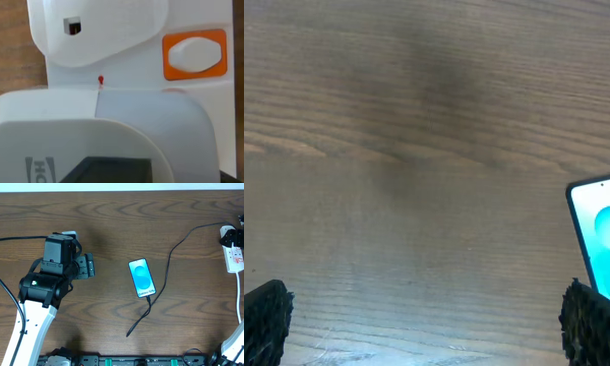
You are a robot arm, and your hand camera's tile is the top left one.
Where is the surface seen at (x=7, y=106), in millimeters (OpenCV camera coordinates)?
(-33, 4, 76)

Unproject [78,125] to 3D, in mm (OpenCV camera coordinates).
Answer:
(-11, 9, 69)

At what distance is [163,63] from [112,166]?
4.7cm

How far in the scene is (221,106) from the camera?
104 millimetres

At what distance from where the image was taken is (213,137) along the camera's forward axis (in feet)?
0.24

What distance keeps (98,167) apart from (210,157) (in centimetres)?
2.8

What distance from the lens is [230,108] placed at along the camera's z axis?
0.10 metres

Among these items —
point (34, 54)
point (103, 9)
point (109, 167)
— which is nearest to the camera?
point (109, 167)

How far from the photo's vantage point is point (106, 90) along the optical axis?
0.257ft

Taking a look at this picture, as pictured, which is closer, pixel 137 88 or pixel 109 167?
pixel 109 167

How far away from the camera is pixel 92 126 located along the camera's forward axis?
6.9cm

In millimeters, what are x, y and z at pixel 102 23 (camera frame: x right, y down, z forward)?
(-7, -23, 95)

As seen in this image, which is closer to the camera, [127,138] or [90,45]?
[127,138]

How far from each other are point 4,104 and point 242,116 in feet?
0.31

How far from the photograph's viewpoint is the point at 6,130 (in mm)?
73

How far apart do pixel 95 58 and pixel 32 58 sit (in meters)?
0.05

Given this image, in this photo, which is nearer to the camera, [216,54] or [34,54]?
[216,54]

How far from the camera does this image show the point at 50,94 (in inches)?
2.99

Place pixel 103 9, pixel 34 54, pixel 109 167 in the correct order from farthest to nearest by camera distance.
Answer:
pixel 34 54, pixel 103 9, pixel 109 167

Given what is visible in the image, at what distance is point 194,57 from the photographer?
99mm

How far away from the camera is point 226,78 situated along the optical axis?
103mm
